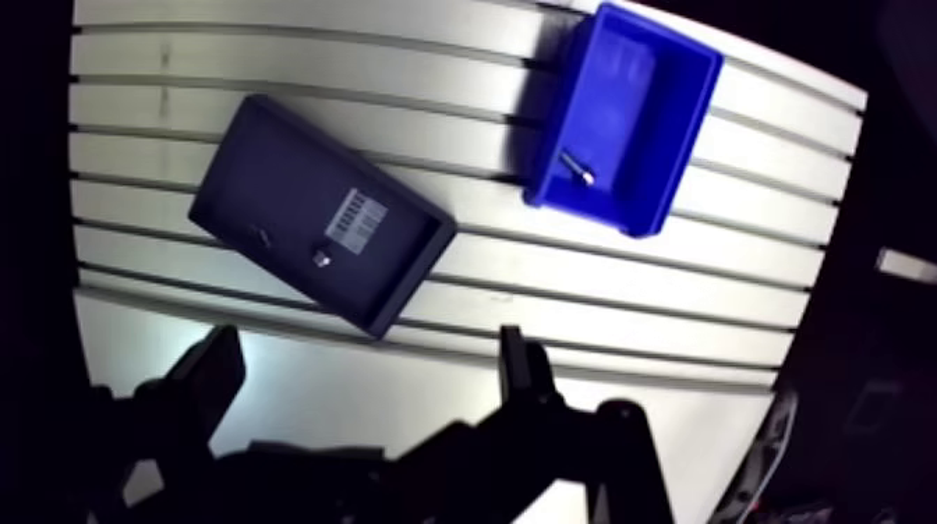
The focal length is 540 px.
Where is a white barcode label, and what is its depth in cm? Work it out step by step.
Location: (356, 220)
Opposite edges: (341, 244), (370, 198)
Size in the image = sqrt((370 - 341)^2 + (244 - 198)^2) = 54 px
Real size: about 4.9 cm
Distance from the camera = focal length * real size / size in the image = 540 * 4.9 / 54 = 49.0 cm
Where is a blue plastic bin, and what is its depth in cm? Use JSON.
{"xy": [639, 71], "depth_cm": 41.2}
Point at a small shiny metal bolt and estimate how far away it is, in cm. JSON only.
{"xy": [587, 179], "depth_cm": 43.8}
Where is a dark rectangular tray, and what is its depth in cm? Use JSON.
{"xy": [297, 202], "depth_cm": 45.0}
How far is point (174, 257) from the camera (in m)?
0.475
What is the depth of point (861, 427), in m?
1.723
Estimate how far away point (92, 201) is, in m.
0.451
